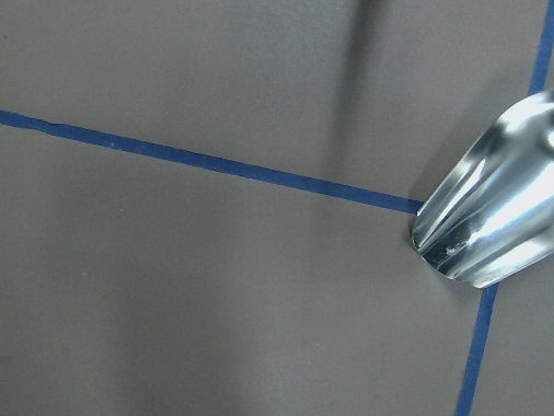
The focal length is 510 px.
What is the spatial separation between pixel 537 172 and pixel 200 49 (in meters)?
0.25

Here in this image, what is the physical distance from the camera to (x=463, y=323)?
0.37m

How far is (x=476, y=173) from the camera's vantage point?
0.34 metres

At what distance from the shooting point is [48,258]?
0.36 meters

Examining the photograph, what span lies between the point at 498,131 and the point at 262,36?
174 millimetres

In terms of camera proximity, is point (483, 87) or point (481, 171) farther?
point (483, 87)

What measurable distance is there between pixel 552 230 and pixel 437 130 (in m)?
0.10

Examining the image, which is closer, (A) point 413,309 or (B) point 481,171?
(B) point 481,171

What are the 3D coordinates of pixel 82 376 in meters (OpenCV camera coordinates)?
(-0.141, 0.122, 0.361)

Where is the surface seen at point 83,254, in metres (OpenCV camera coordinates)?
(-0.140, 0.034, 0.360)

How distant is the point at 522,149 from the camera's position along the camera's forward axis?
1.133 feet

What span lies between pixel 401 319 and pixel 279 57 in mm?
207

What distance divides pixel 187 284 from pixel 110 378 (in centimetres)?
8.8

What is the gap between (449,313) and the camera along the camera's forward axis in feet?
1.21

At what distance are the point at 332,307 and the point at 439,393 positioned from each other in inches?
3.90

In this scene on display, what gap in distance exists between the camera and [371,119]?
1.201 feet

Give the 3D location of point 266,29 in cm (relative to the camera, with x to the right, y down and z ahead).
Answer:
(-0.8, -12.9, 36.3)

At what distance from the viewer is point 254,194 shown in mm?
364

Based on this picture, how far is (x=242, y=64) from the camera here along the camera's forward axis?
36.3 cm

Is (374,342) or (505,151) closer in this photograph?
(505,151)

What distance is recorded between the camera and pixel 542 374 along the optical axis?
37.2 cm
